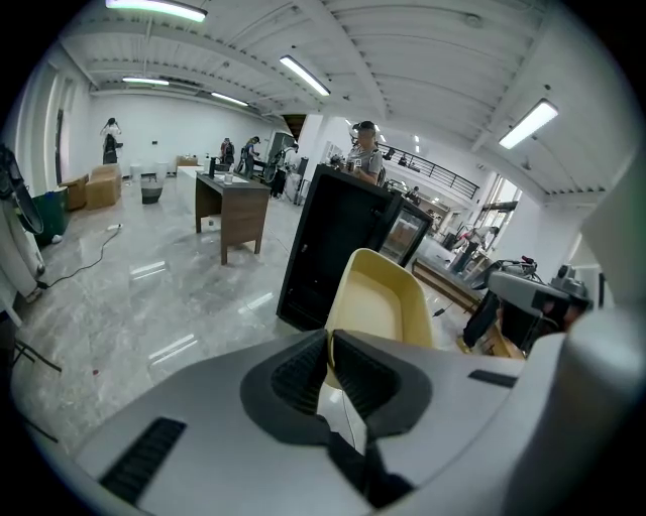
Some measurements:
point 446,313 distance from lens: 6.4 ft
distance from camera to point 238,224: 4.1 ft
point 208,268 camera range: 4.0 ft
